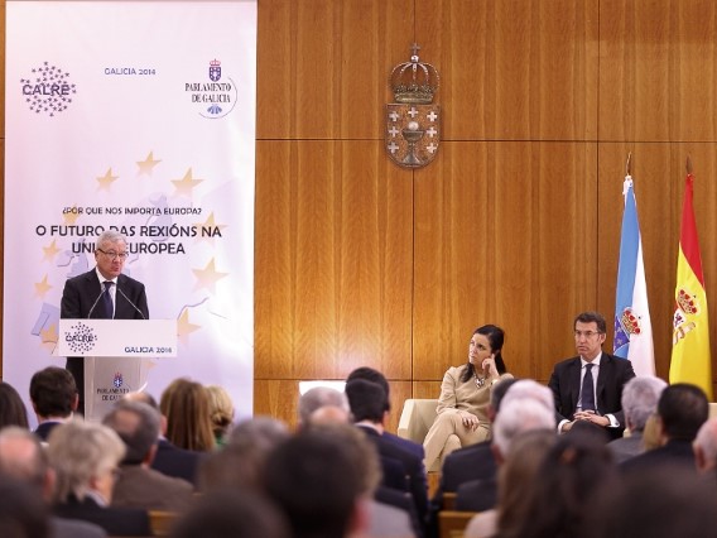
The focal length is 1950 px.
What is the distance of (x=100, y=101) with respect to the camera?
15.1m

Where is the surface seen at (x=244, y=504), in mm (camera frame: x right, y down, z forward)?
(-172, 354, 2935)

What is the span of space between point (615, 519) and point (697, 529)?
193 mm

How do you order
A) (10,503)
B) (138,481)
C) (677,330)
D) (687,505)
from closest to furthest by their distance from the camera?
(687,505), (10,503), (138,481), (677,330)

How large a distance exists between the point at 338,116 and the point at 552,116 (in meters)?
1.66

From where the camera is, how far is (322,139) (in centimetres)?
1526

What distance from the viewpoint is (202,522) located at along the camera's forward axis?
2.86 m

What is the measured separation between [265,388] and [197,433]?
636 centimetres

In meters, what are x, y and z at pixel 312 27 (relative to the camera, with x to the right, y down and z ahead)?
(-0.36, -1.89, 15.27)

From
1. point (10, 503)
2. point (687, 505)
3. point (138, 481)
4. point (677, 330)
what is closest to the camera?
point (687, 505)

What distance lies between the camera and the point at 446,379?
14034 mm

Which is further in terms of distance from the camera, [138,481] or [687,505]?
[138,481]

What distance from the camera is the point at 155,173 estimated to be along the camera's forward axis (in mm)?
15118

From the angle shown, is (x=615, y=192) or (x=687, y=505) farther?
(x=615, y=192)

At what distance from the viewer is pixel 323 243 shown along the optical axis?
15.3 m

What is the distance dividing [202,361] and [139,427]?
25.2 ft

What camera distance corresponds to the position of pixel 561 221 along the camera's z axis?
15193 millimetres

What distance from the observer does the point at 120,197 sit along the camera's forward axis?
15115 millimetres

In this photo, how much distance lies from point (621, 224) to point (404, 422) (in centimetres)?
262

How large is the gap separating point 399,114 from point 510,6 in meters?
1.22

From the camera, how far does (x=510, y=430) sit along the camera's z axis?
7025 millimetres

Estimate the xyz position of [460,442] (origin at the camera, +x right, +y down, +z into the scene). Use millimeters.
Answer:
(699, 1194, 13447)

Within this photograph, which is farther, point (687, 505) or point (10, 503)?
point (10, 503)
